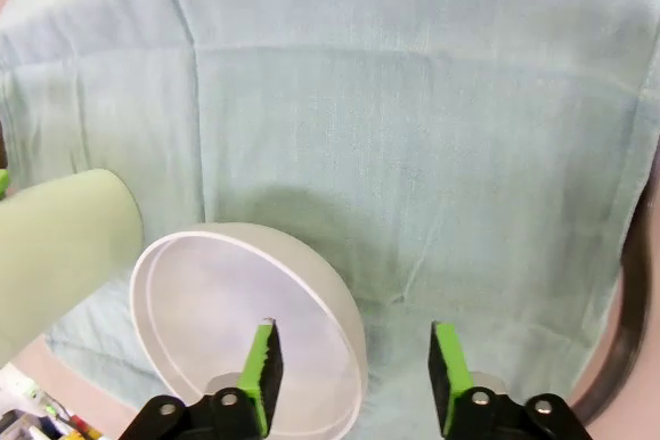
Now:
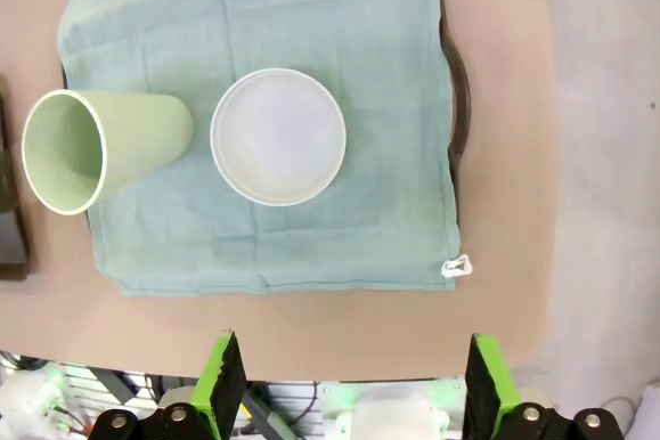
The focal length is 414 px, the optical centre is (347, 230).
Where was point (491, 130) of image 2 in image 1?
[636, 377]
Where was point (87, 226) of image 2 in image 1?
hidden
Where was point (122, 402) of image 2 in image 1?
hidden
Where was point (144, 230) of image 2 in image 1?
[94, 331]
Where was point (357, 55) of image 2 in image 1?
[441, 199]
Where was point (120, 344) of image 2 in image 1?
[86, 405]
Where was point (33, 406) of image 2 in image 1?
[23, 386]
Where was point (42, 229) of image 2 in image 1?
hidden
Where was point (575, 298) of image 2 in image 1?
hidden
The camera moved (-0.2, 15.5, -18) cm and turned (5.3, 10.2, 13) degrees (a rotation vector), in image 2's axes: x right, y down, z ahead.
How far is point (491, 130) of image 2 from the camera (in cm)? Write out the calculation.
Same point in image 1: (636, 377)
Lens distortion: too large to triangulate
Estimated depth ≈ 36.7 cm
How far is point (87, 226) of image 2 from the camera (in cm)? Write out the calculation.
Same point in image 1: hidden, so can't triangulate
Estimated depth ≈ 43.6 cm
